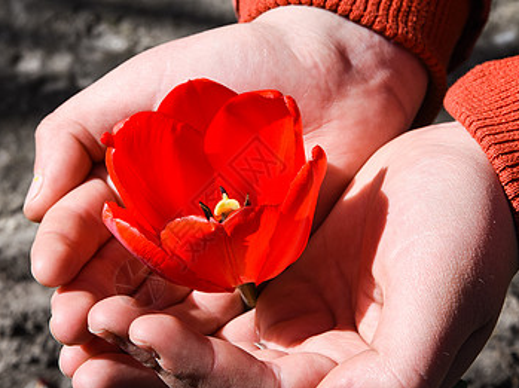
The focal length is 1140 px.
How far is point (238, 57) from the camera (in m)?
0.459
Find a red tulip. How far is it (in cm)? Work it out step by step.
Location: (216, 177)
Endpoints: (115, 183), (320, 183)
Span in pixels = 320 − 115 = 205 px
True span ≈ 7.0 cm
Depth = focal length × true span ÷ span in pixels = 1140 × 7.0 ÷ 205 = 38.9 cm
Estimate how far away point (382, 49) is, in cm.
49.0
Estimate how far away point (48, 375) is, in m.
0.527
